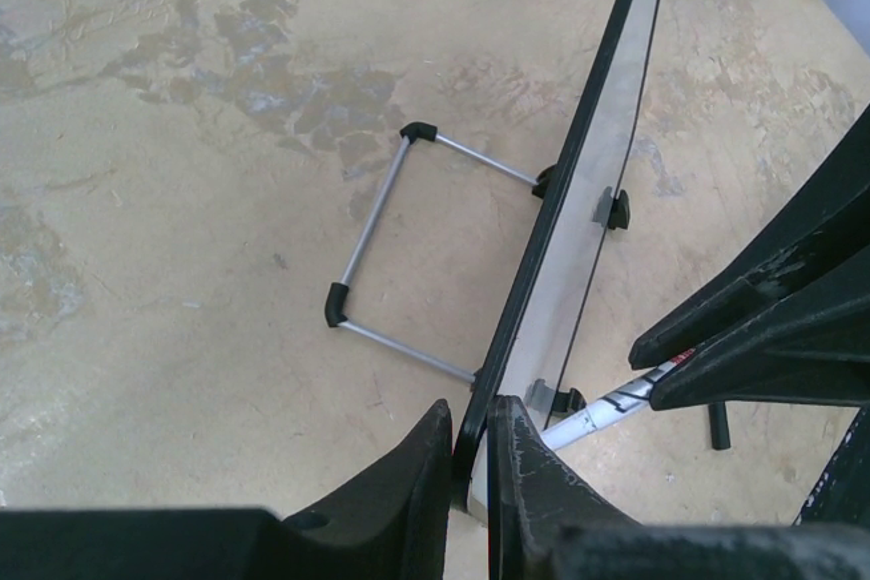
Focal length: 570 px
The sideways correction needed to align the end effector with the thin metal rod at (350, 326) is 9 cm left.
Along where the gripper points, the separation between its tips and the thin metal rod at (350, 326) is 14 cm.
